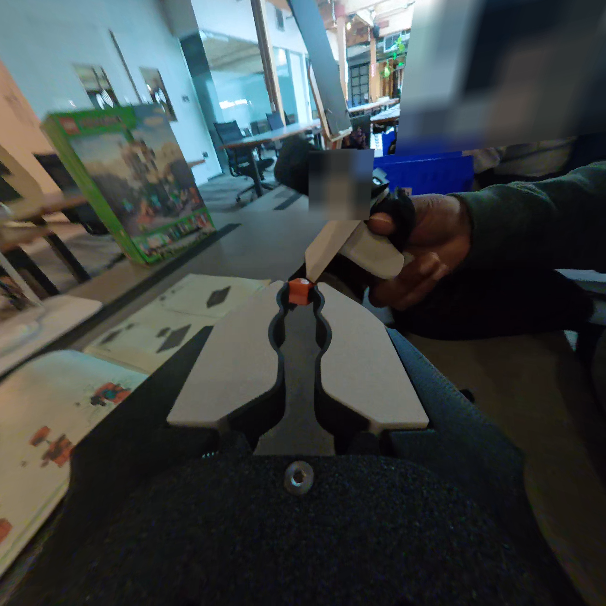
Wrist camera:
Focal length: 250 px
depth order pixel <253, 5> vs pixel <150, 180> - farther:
pixel <253, 5>
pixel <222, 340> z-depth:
8.8 centimeters
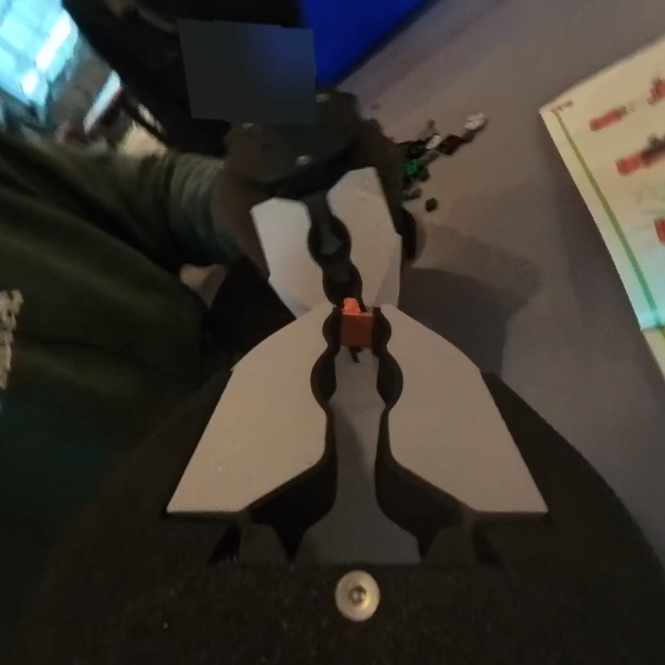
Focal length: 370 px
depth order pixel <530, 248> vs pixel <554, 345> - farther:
pixel <530, 248>
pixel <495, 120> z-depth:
28.7 centimeters
